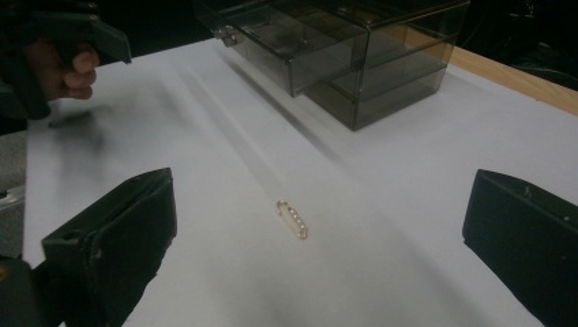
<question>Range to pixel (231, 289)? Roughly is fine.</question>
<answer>approximately 199 mm</answer>
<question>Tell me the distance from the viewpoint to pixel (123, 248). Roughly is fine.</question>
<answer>approximately 63 mm</answer>
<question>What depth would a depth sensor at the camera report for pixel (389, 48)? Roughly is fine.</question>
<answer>approximately 258 mm</answer>
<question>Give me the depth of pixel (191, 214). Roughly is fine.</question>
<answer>approximately 244 mm</answer>
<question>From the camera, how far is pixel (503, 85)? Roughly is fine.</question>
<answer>approximately 398 mm</answer>
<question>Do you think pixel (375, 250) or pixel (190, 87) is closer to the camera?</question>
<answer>pixel (375, 250)</answer>
